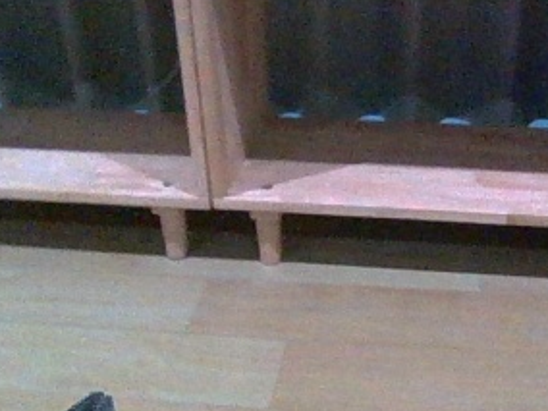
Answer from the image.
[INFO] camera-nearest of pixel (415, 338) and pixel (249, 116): pixel (415, 338)
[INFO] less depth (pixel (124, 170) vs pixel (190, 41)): pixel (190, 41)
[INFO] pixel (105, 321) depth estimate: 102.2cm
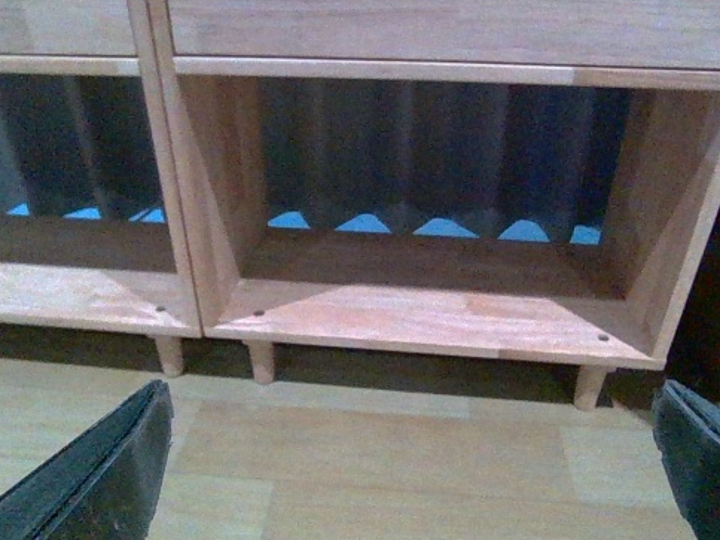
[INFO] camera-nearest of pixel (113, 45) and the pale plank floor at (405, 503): pixel (113, 45)
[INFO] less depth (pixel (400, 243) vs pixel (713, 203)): pixel (713, 203)
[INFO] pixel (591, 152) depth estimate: 90.4cm
